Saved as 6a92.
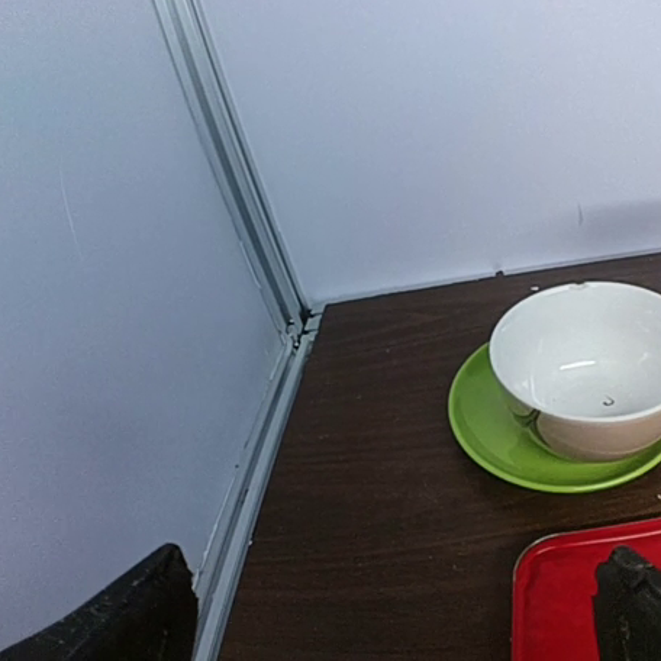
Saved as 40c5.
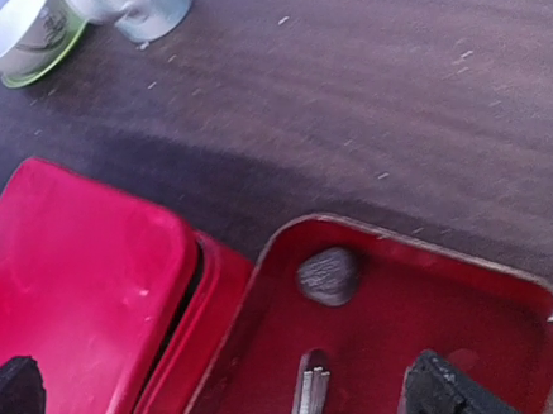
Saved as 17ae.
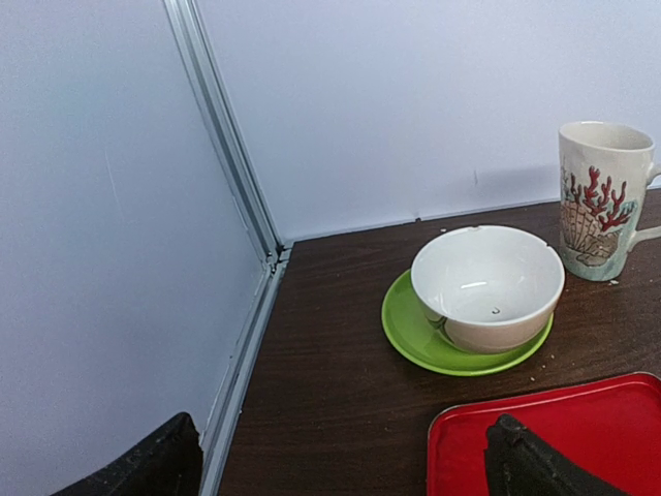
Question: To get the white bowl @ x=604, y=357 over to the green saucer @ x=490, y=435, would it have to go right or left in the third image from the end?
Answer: left

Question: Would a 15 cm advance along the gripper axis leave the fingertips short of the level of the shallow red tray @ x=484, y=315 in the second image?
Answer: no

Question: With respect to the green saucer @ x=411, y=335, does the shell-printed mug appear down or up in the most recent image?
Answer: up

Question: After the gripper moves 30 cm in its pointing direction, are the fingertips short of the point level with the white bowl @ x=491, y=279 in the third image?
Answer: no

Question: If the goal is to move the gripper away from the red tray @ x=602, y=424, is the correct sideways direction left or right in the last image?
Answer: left

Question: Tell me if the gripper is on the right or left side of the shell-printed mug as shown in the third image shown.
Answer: left

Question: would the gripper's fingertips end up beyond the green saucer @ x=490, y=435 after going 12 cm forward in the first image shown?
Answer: no

